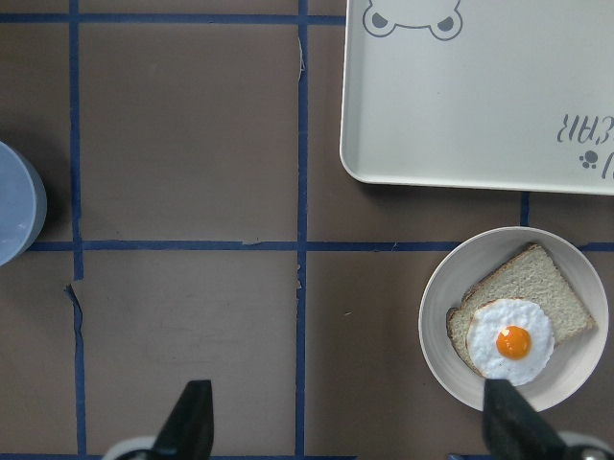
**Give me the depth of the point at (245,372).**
48.4 centimetres

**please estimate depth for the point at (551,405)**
46.2 centimetres

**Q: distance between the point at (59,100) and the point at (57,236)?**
14.4 centimetres

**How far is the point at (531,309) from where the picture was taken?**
45.7 centimetres

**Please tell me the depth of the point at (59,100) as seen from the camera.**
46.6 centimetres

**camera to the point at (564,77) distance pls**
46.9 centimetres

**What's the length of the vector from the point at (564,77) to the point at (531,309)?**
24.7 centimetres

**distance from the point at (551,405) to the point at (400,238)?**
23.3 centimetres

